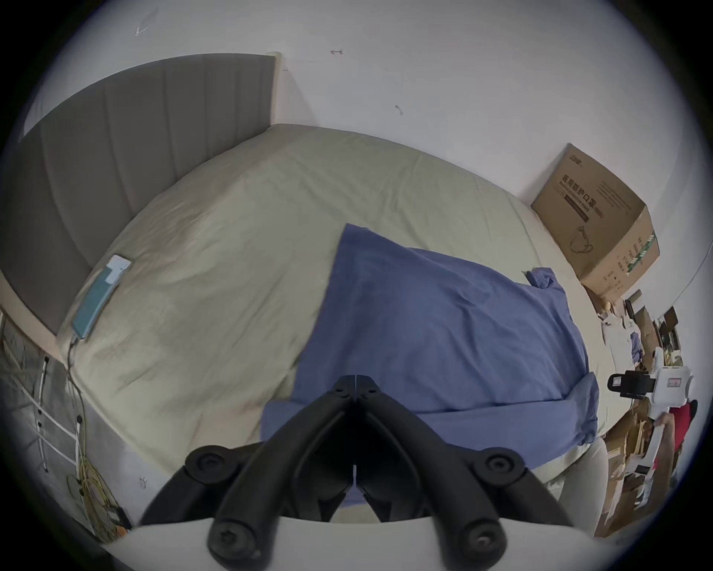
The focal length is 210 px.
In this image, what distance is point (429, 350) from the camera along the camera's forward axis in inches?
9.59

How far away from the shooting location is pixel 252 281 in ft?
0.85

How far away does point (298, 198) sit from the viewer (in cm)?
38.9

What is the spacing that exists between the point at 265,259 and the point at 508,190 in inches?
49.54

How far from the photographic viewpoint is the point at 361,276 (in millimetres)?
289

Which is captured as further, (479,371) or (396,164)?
(396,164)

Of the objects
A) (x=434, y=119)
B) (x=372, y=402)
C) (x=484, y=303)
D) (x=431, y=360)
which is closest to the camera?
(x=372, y=402)

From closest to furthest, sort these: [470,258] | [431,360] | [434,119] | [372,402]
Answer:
[372,402] < [431,360] < [470,258] < [434,119]

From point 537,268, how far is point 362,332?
54.4 cm

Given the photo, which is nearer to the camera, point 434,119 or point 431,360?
point 431,360

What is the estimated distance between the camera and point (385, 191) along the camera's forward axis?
1.559ft

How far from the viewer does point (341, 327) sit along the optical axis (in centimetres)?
24.4

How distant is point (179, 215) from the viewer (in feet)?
0.99

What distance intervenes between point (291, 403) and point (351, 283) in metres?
0.17

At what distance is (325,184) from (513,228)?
62.4cm

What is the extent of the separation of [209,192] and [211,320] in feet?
1.06

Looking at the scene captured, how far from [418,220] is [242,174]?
432 mm

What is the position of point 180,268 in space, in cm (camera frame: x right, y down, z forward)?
(-26.3, -2.7, 24.2)

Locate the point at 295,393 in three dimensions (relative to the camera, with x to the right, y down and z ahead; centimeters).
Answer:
(-6.2, 10.7, 18.9)

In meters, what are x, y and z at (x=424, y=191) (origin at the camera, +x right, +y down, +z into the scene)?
(0.190, -0.267, 0.535)

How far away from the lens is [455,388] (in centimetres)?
22.3

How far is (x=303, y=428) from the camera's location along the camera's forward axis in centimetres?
6.1

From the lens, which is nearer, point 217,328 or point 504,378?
point 217,328
